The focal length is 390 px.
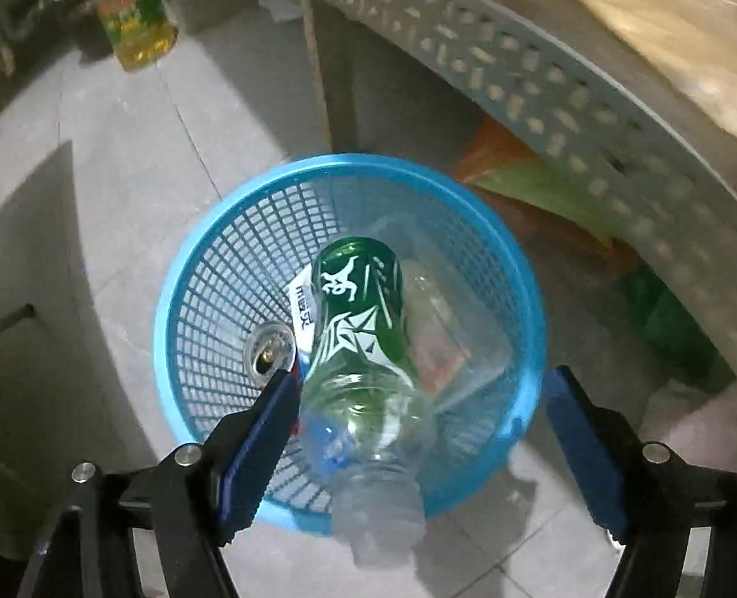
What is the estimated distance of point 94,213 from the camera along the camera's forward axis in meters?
0.538

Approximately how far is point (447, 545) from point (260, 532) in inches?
7.81

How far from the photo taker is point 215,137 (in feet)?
1.834

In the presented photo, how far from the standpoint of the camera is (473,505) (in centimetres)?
35.4

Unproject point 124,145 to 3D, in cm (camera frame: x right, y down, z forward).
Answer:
(-46.1, -26.8, 58.6)

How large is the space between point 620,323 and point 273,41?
0.774 metres

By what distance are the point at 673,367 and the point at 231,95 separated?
2.549 feet

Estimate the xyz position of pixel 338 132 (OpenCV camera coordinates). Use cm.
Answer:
(-4.2, -21.1, 47.3)

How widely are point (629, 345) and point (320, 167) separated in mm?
390

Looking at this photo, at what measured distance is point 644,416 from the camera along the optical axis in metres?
0.350

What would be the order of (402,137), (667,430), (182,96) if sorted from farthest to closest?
(182,96) > (402,137) > (667,430)

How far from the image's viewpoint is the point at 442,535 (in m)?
0.348

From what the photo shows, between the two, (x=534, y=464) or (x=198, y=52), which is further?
(x=198, y=52)

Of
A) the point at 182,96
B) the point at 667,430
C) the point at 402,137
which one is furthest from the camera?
the point at 182,96

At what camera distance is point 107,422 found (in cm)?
41.7

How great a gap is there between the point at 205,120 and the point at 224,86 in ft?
0.296

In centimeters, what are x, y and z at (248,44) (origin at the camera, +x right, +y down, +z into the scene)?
(-26.4, -50.7, 65.4)

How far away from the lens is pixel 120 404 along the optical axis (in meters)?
0.425

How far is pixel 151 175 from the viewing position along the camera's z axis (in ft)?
1.799

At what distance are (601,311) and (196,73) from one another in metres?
0.811

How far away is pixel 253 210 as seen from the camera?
30.5 centimetres

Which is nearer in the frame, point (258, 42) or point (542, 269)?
point (542, 269)
